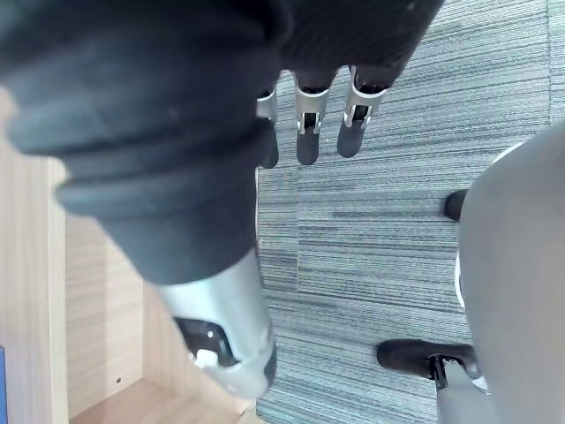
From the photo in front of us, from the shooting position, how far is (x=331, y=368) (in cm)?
64.8

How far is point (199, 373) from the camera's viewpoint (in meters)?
0.719

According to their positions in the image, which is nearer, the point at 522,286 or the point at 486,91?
the point at 522,286

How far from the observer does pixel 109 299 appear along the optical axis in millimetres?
725

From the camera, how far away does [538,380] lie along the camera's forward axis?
0.383ft

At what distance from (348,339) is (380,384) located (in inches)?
4.42

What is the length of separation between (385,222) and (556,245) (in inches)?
19.54

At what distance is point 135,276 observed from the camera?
2.612 feet

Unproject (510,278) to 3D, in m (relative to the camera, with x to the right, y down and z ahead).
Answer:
(0.115, 0.028, 0.129)

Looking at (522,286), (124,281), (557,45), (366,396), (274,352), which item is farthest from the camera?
(124,281)

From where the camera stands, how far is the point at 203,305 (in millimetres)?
50

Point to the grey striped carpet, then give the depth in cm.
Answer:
(397,246), 58.0 cm

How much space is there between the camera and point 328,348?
0.651 metres

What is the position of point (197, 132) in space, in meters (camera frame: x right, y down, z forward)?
(-0.012, -0.014, 0.041)

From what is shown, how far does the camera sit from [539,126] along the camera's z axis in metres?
0.468

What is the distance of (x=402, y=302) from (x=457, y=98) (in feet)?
1.402

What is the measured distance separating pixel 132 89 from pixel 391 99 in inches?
25.80
